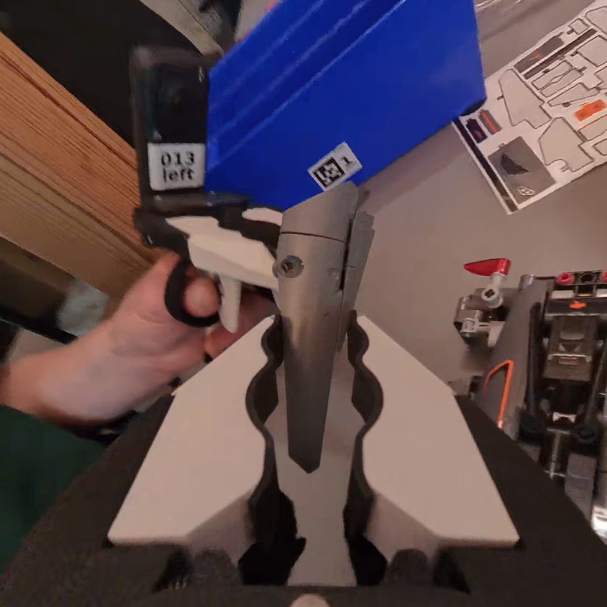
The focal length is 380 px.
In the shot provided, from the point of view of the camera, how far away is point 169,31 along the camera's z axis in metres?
1.176

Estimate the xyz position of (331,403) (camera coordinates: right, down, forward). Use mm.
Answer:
(21, 76, 270)

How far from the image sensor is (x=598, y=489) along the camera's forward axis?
0.371 ft

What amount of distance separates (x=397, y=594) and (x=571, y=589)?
2.7 centimetres

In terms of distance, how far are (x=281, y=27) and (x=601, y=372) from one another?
47.4cm

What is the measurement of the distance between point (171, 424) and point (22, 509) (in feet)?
0.977

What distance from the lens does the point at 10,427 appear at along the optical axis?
0.318 metres

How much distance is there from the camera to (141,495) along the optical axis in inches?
2.58

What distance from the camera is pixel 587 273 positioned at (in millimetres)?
172

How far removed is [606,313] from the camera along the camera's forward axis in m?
0.152

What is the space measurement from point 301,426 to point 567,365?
0.105 metres

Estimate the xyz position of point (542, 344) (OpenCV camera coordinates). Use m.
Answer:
(0.105, 0.019, 0.162)

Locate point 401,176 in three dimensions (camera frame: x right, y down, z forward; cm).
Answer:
(8.6, -10.6, 35.0)

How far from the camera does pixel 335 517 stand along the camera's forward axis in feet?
0.726

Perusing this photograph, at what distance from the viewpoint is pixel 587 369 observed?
0.136m

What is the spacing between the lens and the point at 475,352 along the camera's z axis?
0.224 meters
